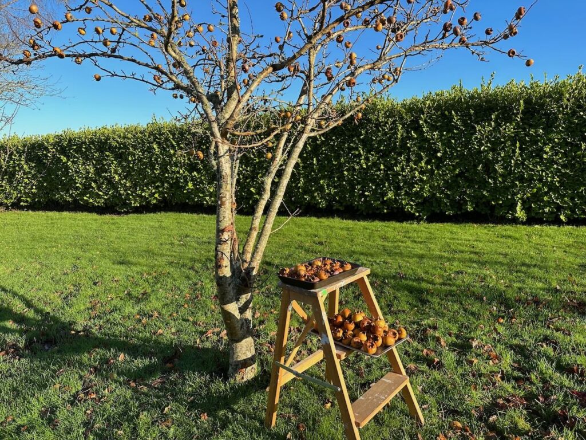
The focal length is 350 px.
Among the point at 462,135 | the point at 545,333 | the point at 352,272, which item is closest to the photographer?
the point at 352,272

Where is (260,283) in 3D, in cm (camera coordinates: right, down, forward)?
(-49, 93, 519)

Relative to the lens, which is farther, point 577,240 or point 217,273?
point 577,240

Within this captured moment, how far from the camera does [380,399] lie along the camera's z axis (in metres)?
2.26

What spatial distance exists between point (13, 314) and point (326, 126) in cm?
460

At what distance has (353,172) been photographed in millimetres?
8727

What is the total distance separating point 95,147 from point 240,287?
1084 cm

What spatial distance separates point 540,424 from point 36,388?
12.9 ft

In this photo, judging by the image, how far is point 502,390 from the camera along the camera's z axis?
2.74 metres

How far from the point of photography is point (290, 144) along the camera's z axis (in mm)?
3043

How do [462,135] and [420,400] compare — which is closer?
[420,400]

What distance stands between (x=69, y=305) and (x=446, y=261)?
5.46m

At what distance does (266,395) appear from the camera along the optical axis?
282 cm

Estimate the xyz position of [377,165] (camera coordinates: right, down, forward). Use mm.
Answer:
(2030, -1301, 8453)

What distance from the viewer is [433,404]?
2.64 m

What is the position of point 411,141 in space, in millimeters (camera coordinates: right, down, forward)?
(2686, -1780, 7949)

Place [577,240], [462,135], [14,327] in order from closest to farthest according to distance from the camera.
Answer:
1. [14,327]
2. [577,240]
3. [462,135]

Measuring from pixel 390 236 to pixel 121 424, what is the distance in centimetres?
568

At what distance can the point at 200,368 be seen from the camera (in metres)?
3.19

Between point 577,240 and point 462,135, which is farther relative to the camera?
point 462,135

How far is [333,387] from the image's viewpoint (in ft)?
6.89

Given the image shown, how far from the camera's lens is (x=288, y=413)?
8.59 feet

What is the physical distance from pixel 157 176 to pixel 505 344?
1016cm
